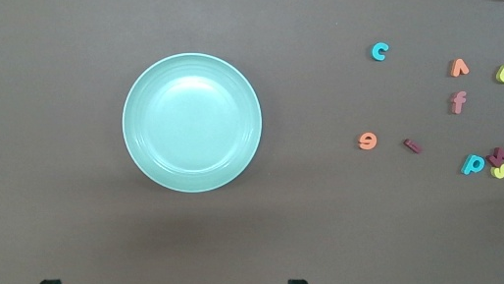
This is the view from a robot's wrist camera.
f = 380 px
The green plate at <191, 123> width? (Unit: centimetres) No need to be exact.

20 centimetres

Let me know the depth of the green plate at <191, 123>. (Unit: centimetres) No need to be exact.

56 centimetres

